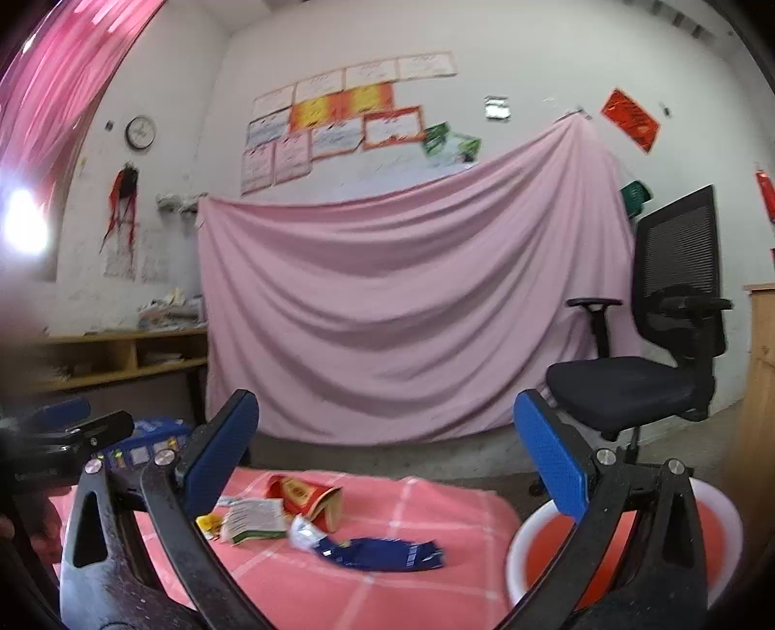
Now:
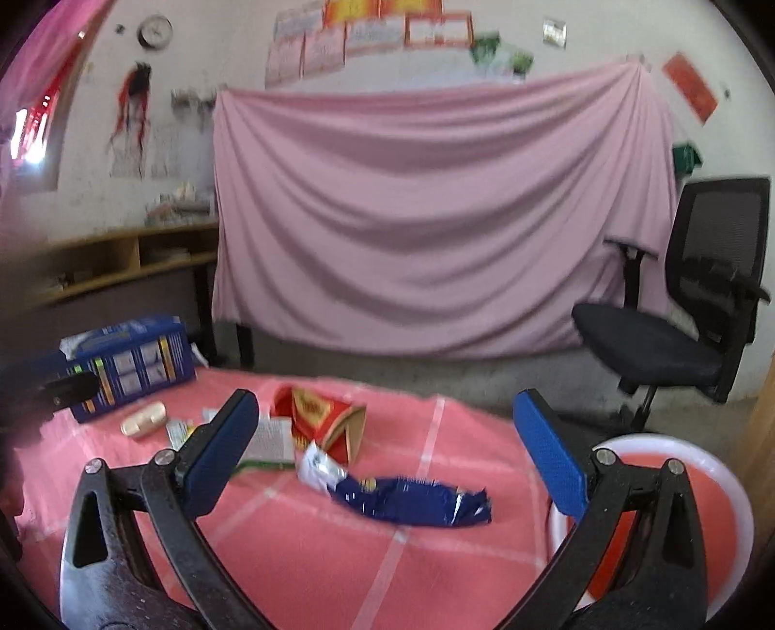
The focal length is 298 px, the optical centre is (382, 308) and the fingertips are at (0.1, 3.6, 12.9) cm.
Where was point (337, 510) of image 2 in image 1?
[319, 563]
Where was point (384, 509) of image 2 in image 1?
[356, 560]
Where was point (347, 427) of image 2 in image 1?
[327, 504]
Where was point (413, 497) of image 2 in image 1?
[380, 550]
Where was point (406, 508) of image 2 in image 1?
[374, 558]
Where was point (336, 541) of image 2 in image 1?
[317, 583]
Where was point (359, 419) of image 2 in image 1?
[336, 498]
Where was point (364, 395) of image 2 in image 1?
[343, 480]
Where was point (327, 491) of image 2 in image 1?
[311, 550]
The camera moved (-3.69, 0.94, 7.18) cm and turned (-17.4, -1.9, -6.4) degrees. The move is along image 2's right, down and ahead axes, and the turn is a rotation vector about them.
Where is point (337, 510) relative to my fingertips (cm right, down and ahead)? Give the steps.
Match in image 1: (319, 563)
Lens distortion: too large to triangulate
Estimated depth ~ 17.2 cm
Right of the camera ~ -3.1 cm
Down from the camera ~ 14.1 cm
From the fingertips = (right, down, depth) - fingertips = (-3.1, 14.1, 17.2) - (0.1, 3.6, 12.9) = (-3.2, 10.5, 4.3) cm
Between the fingers? no
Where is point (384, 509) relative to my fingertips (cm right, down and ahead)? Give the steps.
Match in image 1: (356, 560)
Lens distortion: too large to triangulate
Estimated depth ~ 16.8 cm
Right of the camera ~ 0.1 cm
Down from the camera ~ 13.6 cm
From the fingertips = (right, down, depth) - fingertips = (0.1, 13.6, 16.8) - (0.1, 3.6, 12.9) = (0.0, 10.0, 3.9) cm
Between the fingers? no
